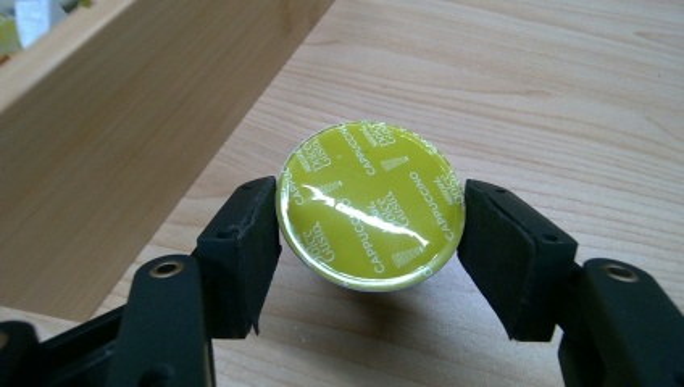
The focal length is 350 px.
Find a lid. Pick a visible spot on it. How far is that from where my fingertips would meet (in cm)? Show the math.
Where the fingertips would meet: at (369, 213), depth ~ 11.2 cm
Lid: at (368, 200), depth ~ 8.4 cm
Ahead = object depth - fingertip depth = 8.4 - 11.2 = -2.8 cm
Right of the fingertips ~ -0.2 cm
Down from the fingertips ~ -0.5 cm
Straight-line distance = sqrt(ahead**2 + right**2 + down**2) = sqrt((-2.8)**2 + (-0.2)**2 + (-0.5)**2) = 2.9 cm
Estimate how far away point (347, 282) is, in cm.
7.6
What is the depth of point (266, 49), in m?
0.167
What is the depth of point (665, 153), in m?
0.156
